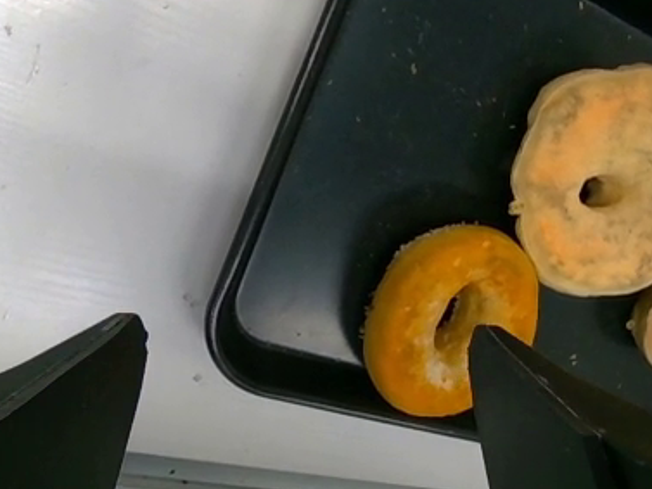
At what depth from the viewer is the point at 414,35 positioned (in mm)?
302

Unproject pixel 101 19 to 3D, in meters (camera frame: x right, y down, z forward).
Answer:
(-0.087, -0.087, 0.264)

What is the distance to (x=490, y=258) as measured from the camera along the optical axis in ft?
1.02

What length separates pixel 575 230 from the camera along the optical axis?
0.31 metres

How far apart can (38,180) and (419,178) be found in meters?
0.17

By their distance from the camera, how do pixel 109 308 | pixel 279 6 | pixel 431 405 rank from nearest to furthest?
pixel 279 6 → pixel 109 308 → pixel 431 405

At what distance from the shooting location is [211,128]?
289 millimetres

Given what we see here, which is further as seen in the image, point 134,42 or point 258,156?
point 258,156

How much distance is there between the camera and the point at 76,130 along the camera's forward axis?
274 millimetres

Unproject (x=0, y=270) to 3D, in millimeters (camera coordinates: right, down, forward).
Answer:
(-136, 11, 283)

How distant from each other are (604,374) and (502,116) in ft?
0.58

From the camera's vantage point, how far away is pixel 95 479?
0.394ft

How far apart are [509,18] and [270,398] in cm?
20.7

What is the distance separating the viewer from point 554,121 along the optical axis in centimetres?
30.4

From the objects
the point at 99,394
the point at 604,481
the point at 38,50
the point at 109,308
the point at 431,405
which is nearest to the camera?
the point at 604,481

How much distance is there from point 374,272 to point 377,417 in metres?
0.07

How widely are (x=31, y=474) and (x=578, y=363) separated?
357mm

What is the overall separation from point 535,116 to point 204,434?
0.22 metres

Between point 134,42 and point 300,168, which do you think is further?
point 300,168

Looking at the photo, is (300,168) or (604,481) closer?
(604,481)

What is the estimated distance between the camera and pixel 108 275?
297mm

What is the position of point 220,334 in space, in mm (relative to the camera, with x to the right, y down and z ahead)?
(-47, 40, 304)

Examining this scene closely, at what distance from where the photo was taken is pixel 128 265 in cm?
29.8
